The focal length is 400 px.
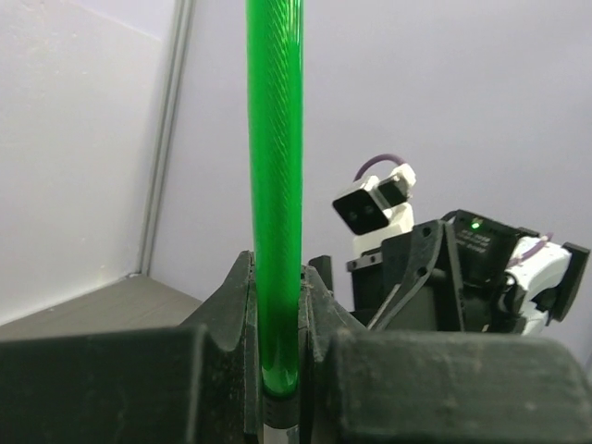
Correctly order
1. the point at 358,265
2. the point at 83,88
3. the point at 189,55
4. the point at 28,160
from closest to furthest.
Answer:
the point at 358,265 < the point at 28,160 < the point at 83,88 < the point at 189,55

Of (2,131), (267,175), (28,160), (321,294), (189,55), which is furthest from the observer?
(189,55)

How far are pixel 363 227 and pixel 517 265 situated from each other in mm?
233

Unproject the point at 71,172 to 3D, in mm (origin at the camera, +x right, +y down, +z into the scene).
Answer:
(-446, -98, 787)

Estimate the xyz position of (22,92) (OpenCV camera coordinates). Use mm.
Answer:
(-453, -215, 654)

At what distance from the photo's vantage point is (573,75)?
68.6 cm

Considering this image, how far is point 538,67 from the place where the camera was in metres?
0.70

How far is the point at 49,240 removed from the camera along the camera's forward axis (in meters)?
0.79

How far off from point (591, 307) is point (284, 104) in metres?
0.86

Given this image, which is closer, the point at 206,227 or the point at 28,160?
the point at 28,160

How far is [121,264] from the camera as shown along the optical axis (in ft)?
3.29

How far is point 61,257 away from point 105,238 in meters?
0.12

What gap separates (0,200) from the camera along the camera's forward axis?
2.201 feet

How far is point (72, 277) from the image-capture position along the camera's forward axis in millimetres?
868

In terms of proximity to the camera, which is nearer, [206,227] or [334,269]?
[334,269]

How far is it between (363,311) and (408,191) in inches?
4.19

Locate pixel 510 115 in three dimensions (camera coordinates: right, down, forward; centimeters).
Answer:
(39.1, -19.5, 72.8)

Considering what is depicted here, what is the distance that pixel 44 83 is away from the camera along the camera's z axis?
684 mm

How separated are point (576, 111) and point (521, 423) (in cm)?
83.4

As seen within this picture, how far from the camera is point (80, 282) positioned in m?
0.89

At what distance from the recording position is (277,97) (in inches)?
3.35

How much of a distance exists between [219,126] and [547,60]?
670 mm

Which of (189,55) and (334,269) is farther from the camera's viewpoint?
(189,55)
